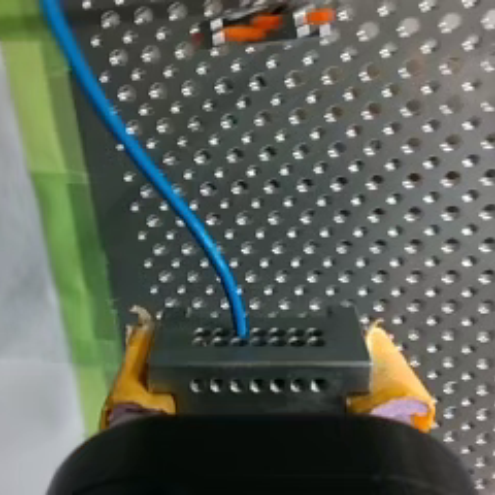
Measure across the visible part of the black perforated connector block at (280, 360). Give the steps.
Physical size ~ 4.2 cm
Endpoints: (149, 362), (367, 359)
Apparent size = sqrt((367 - 149)**2 + (362 - 359)**2) = 218 px
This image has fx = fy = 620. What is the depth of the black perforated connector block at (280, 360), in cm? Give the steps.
Depth = focal length * physical size / apparent size = 620 * 4.2 / 218 = 11.9 cm
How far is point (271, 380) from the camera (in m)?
0.12
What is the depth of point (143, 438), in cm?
8.7
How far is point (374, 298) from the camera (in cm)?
38.4
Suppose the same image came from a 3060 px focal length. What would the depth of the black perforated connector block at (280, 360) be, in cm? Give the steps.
Depth = focal length * physical size / apparent size = 3060 * 4.2 / 218 = 59.0 cm
